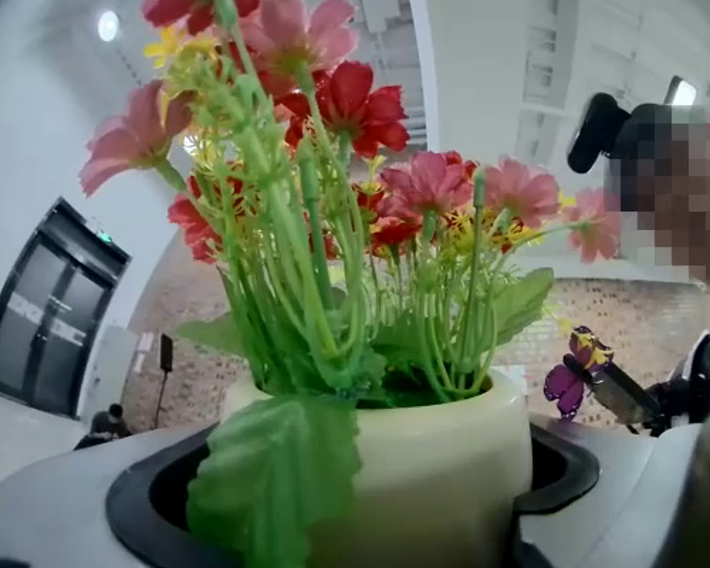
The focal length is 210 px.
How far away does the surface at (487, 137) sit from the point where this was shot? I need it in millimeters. approx. 887 mm
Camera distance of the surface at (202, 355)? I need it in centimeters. approx. 206.2 cm
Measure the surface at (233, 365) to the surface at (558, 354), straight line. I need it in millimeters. approx. 2860 mm
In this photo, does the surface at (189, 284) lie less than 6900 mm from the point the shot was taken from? yes
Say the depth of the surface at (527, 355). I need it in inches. approx. 49.7 in
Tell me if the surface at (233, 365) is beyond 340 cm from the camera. no
